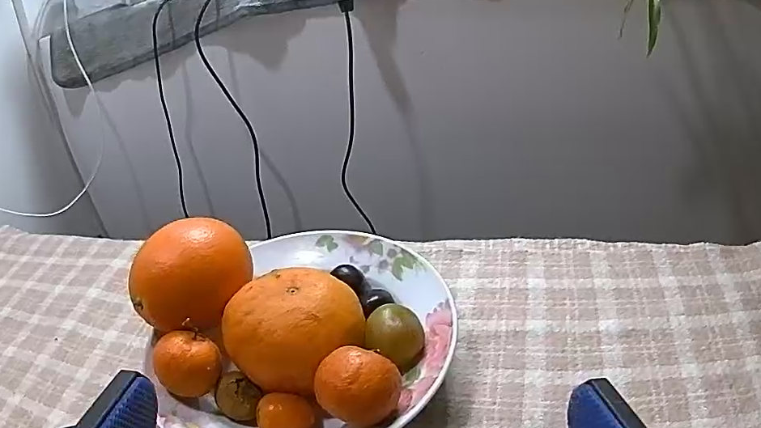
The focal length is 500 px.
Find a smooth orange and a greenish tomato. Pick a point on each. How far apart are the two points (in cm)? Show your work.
Smooth orange: pixel (189, 273), depth ≈ 25.2 cm
Greenish tomato: pixel (396, 334), depth ≈ 24.5 cm
Offset across the image ≈ 11.2 cm
Depth offset = 25.2 − 24.5 = 0.7 cm
Straight-line distance = √(offset across the image² + depth offset²) = √(11.2² + 0.7²) = 11.2 cm
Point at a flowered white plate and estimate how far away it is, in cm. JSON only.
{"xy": [420, 284], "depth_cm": 28.9}
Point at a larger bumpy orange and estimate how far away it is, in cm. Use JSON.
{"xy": [291, 328], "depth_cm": 23.2}
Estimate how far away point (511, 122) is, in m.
0.480
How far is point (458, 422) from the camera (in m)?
0.242
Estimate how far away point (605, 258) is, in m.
0.322
